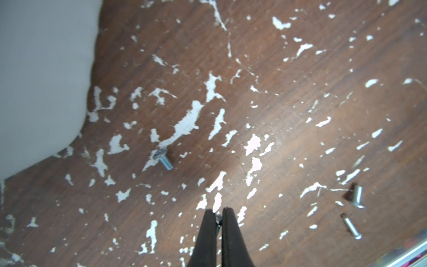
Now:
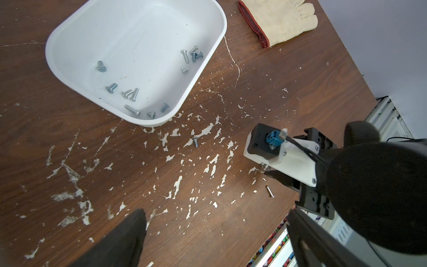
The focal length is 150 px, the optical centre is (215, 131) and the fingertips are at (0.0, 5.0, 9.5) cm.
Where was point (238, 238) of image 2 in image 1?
out of view
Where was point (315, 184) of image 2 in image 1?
out of view
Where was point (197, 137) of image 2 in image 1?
[168, 144]
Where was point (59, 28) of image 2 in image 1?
out of view
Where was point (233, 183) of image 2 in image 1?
[262, 219]
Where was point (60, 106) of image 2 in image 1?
out of view
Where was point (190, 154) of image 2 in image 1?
[162, 182]
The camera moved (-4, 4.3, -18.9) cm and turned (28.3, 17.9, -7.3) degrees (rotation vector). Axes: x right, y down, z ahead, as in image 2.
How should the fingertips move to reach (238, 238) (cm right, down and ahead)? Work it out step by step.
In image 1: out of view, so can't triangulate
Estimated depth ≈ 25.9 cm
Right of the camera ≈ 4.0 cm
Down from the camera ≈ 17.3 cm
From the fingertips = (right, down, depth) − fingertips = (4.0, 17.3, 25.9) − (0.0, 5.0, 9.5) = (4.0, 12.3, 16.4) cm
Between the fingers? no
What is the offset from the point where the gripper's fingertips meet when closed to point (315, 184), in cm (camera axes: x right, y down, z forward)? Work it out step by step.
In image 1: out of view, so can't triangulate
Estimated depth ≈ 17.7 cm
Right of the camera ≈ 11.9 cm
Down from the camera ≈ 5.8 cm
From the fingertips = (right, down, depth) − fingertips = (11.9, 5.8, 17.7) − (0.0, 5.0, 9.5) = (11.9, 0.8, 8.2) cm
Between the fingers? no
